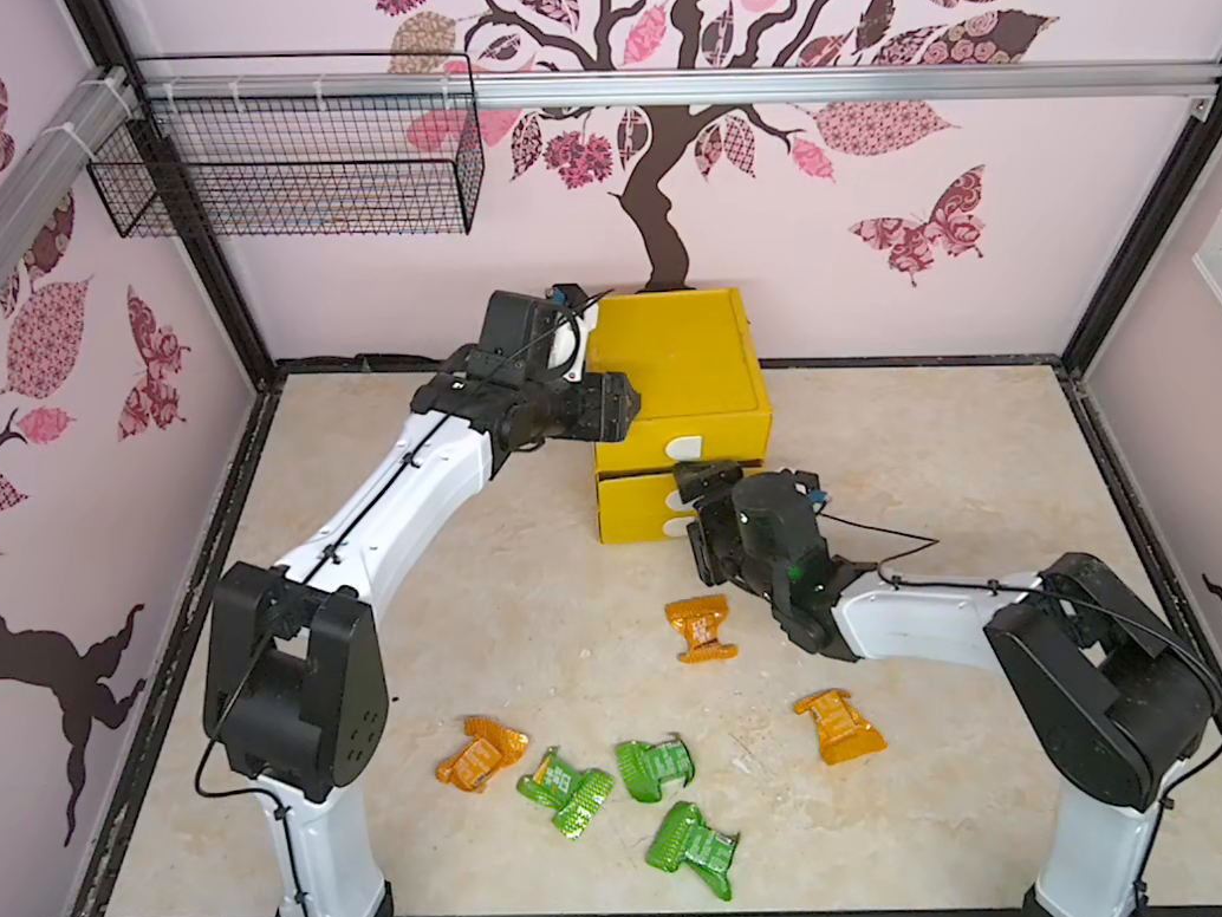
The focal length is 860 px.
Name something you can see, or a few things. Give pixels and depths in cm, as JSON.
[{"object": "black wire basket", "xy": [203, 147], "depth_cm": 107.0}]
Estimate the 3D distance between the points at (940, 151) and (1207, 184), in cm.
31.2
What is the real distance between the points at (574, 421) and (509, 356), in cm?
12.2
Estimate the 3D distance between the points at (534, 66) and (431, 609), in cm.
63.1
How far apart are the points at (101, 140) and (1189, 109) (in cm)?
117.6
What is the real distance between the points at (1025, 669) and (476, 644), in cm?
61.5
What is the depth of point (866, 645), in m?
0.68
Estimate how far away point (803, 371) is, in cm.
124.9
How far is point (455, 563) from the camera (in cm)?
103.3
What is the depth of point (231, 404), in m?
1.21
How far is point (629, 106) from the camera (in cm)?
100.4
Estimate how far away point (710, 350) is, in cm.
94.4
